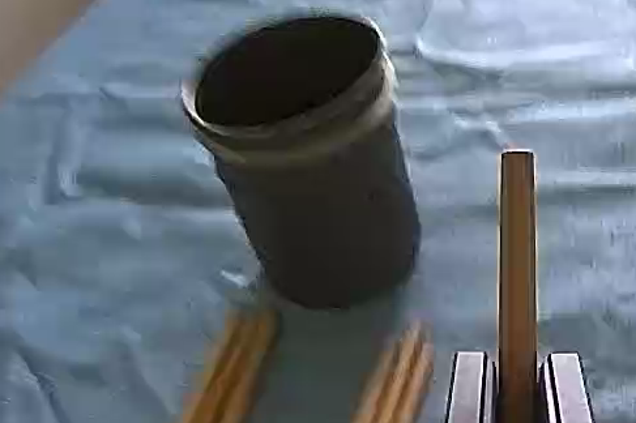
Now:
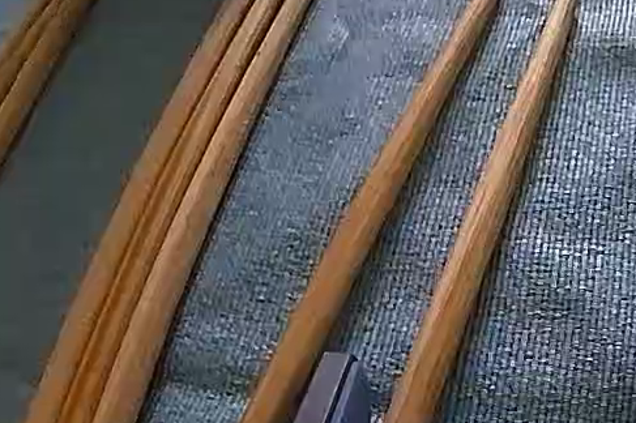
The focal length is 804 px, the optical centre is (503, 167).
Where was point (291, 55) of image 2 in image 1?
[421, 419]
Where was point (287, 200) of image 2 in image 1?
out of view
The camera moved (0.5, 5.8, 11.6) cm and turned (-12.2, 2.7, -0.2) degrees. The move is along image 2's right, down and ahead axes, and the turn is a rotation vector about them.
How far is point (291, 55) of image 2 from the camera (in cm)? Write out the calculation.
Same point in image 1: (421, 419)
Lens distortion: too large to triangulate
Estimated depth ≈ 18.5 cm
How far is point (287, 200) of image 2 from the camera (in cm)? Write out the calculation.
Same point in image 1: out of view, so can't triangulate
Estimated depth ≈ 15.8 cm
